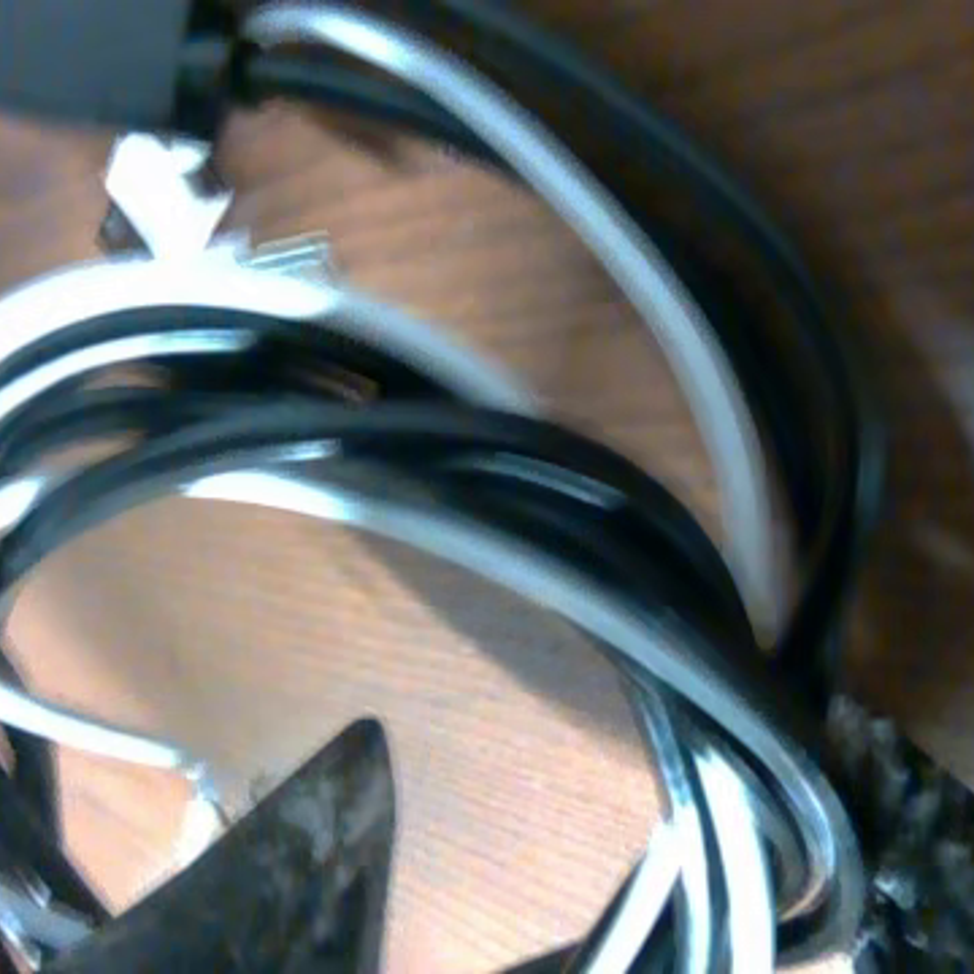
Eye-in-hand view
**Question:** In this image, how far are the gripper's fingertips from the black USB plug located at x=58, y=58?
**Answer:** 0.097 meters

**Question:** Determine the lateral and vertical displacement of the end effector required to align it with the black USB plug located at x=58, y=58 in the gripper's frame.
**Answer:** 0.056 meters to the left, then 0.074 meters up

